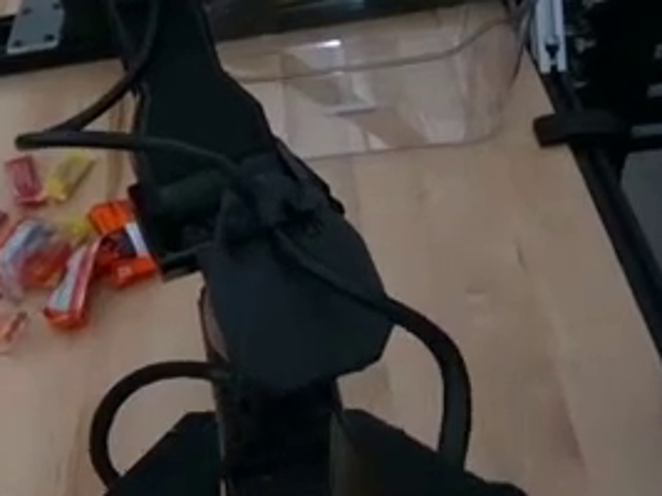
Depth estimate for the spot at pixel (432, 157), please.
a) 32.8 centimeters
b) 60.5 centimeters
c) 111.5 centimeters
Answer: b) 60.5 centimeters
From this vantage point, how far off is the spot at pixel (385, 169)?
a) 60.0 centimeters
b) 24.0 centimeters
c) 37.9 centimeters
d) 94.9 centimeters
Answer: a) 60.0 centimeters
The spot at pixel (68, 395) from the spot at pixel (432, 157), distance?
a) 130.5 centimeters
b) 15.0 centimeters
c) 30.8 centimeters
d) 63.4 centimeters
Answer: c) 30.8 centimeters
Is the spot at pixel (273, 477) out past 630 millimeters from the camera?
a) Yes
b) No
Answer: b) No
